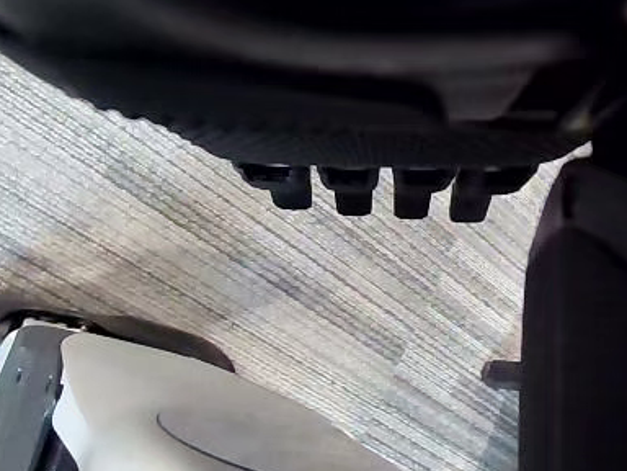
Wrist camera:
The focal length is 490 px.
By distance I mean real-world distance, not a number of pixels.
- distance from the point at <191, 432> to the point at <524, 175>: 10 centimeters.
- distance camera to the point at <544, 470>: 5 centimeters.
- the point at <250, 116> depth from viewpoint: 6 centimeters.
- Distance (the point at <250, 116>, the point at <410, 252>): 43 centimeters.
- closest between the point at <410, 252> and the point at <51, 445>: The point at <51, 445>.
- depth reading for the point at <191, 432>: 12 centimeters.
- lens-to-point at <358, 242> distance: 46 centimeters.
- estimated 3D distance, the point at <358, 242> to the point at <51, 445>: 32 centimeters.
